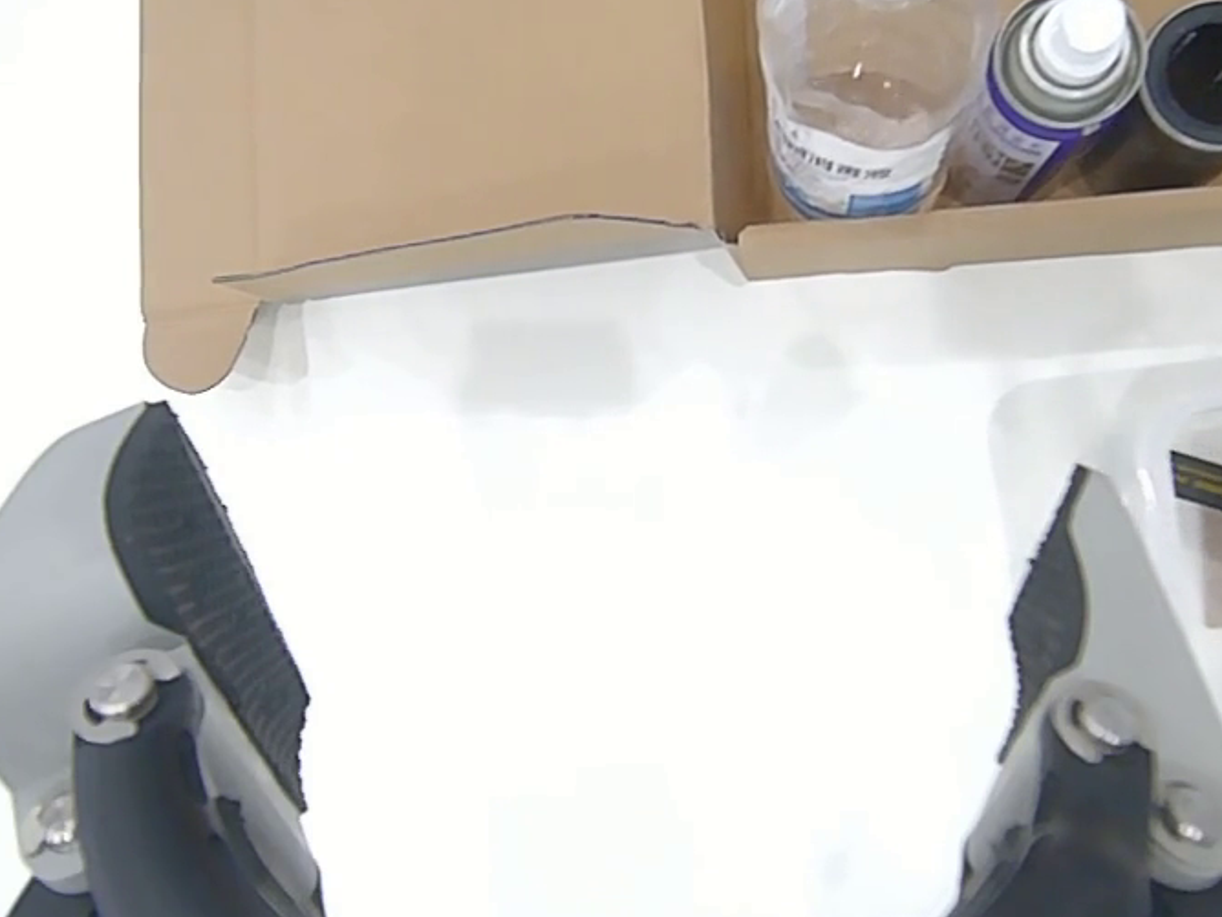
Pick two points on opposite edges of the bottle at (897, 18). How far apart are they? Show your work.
Actual size ~ 6.1 cm
Opposite edges: (758, 18), (996, 18)
Size in the image = 996 - 758 = 238 px
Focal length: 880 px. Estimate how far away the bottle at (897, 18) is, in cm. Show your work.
Distance = focal length * actual size / size in the image = 880 * 6.1 / 238 = 22.6 cm
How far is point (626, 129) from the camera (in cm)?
31.5
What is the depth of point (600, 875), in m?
0.377
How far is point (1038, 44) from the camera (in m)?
0.250
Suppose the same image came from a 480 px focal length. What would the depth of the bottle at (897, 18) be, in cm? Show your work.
Distance = focal length * actual size / size in the image = 480 * 6.1 / 238 = 12.3 cm
